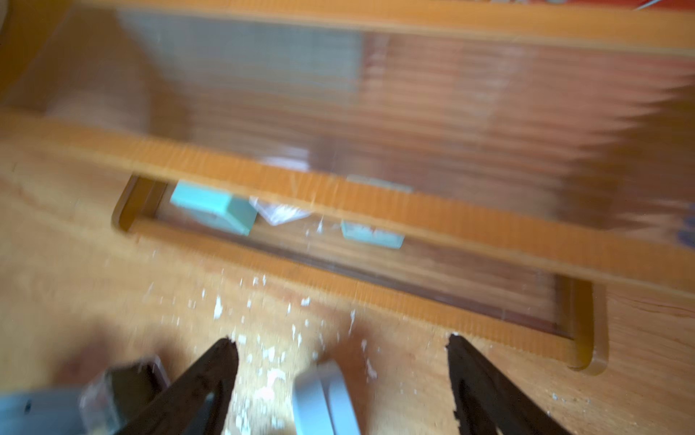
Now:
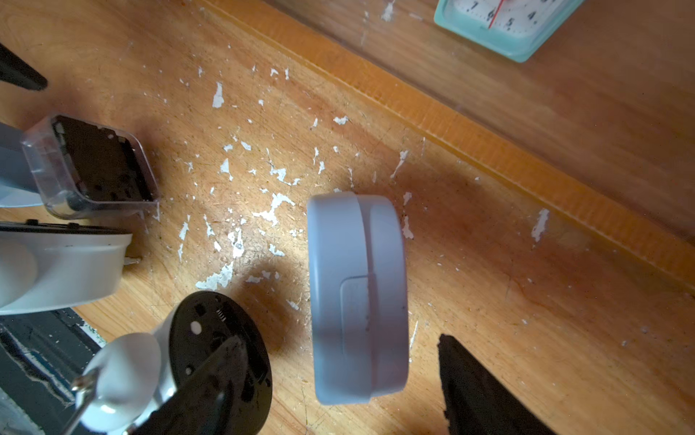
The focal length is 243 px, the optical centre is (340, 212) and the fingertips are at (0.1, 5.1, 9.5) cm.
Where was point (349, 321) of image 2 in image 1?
out of view
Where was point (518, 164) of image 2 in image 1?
[419, 307]
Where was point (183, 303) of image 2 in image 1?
out of view
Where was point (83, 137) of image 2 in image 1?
[123, 381]
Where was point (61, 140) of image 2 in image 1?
[111, 392]
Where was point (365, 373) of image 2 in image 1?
out of view
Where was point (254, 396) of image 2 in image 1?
out of view
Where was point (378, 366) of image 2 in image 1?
out of view
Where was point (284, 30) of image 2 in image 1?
[259, 261]
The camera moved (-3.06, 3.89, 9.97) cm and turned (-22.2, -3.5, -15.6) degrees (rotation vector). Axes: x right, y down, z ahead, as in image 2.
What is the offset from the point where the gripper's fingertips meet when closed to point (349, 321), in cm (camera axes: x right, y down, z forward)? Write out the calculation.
Same point in image 1: out of view, so can't triangulate
Depth by eye ≈ 9.1 cm
Right of the camera ≈ 0.4 cm
Down from the camera ≈ 3.8 cm
From the fingertips = (right, down, depth) - fingertips = (0.4, 3.8, 9.1) - (0.1, 5.1, 9.5) = (0.3, -1.3, -0.4) cm
Between the fingers? maybe
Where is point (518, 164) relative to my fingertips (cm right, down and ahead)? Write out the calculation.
Same point in image 1: (419, 307)
Lens distortion: small
With the camera's turn undone = (419, 307) rotated by (22.2, 3.5, 15.6) degrees = (414, 228)
Parallax in x = 414 - 518 = -104 px
Pixels from centre = 414 - 340 = 74 px
Depth = (focal length · move right - pixels from centre · move ahead) / parallax = (243 · (-3.06) - 74 · 9.97) / (-104) = (-743.58 - 737.78) / (-104) = -1481.36 / (-104) = 14.2 cm
Right of the camera ≈ 10.5 cm
Down from the camera ≈ -2.6 cm
From the fingertips = (right, down, depth) - fingertips = (10.5, -2.6, 14.2) - (0.1, 5.1, 9.5) = (10.4, -7.7, 4.7) cm
Between the fingers? no
